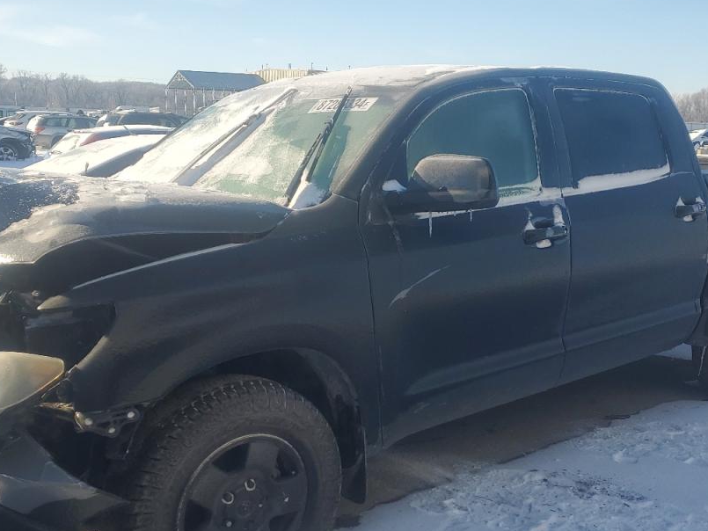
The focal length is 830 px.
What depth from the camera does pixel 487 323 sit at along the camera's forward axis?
3.49 meters

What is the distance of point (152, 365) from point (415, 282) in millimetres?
1114

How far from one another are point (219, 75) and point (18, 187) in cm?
4857

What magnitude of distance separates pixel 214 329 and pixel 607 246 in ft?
6.94

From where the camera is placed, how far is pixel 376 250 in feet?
10.2

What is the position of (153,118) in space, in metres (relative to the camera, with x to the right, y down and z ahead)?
(-7.07, -5.17, 29.79)

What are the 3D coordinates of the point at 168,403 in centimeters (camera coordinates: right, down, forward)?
(-60, 45, 267)

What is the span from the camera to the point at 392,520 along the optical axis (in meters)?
3.41

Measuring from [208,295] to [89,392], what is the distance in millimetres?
471

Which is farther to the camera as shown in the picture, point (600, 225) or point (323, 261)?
point (600, 225)

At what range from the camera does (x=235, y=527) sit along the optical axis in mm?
2779

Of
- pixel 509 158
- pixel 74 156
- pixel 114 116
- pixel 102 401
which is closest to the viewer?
pixel 102 401

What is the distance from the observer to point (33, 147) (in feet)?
88.6

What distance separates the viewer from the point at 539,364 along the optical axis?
3.77m

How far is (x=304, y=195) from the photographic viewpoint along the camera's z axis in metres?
3.14

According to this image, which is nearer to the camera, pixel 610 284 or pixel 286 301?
pixel 286 301

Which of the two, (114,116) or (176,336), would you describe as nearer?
(176,336)

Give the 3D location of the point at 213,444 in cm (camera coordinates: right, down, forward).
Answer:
(-45, 58, 264)

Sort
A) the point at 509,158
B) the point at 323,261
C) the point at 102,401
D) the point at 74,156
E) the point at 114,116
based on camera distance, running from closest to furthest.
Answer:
the point at 102,401 < the point at 323,261 < the point at 509,158 < the point at 74,156 < the point at 114,116

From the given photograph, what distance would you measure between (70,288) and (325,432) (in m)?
1.02

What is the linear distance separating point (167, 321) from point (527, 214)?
1741 mm

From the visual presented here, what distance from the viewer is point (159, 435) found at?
259cm

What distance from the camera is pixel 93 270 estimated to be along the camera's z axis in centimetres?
251
